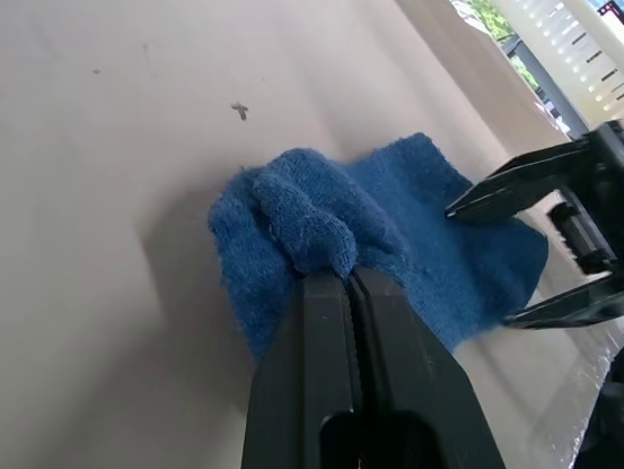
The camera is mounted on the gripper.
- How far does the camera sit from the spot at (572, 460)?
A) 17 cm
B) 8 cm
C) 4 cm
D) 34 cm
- A)
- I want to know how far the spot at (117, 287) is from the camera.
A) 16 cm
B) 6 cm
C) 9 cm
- C)
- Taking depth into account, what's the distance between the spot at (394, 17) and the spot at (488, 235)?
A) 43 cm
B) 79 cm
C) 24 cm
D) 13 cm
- C)
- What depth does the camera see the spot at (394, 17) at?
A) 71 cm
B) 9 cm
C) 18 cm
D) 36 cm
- D)
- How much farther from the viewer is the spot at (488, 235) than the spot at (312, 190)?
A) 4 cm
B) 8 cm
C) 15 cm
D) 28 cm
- B)
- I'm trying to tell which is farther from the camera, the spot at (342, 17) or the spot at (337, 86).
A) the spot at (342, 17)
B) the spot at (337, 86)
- A)
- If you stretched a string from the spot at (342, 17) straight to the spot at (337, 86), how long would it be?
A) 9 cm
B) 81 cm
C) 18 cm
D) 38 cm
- A)
